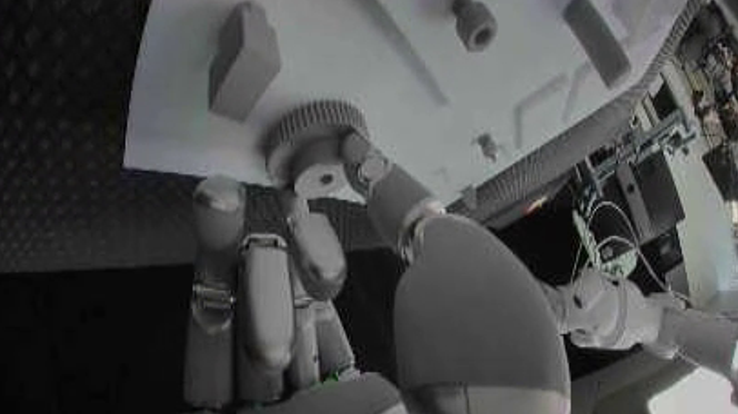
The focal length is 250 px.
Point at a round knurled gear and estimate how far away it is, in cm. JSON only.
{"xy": [309, 135], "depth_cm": 11.2}
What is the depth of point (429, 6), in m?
0.077
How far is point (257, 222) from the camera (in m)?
0.197
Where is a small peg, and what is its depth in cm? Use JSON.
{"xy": [473, 22], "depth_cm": 6.2}
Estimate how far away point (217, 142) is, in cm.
10.6
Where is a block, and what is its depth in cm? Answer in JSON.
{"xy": [242, 55], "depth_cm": 4.9}
